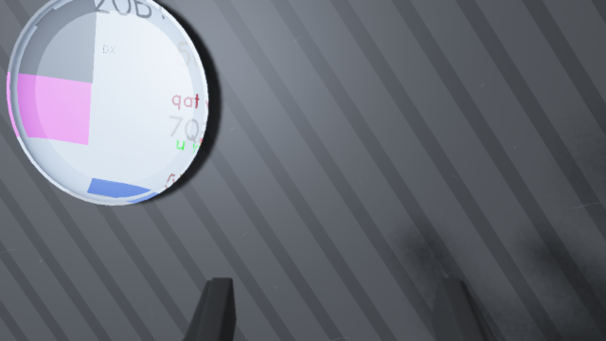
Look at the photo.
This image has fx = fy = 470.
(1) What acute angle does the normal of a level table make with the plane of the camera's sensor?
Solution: 78 deg
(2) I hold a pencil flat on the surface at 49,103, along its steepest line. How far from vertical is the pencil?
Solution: 90 deg
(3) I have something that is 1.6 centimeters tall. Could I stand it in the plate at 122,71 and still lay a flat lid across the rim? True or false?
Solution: false
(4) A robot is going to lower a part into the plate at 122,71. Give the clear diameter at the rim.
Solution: 13.5 centimeters
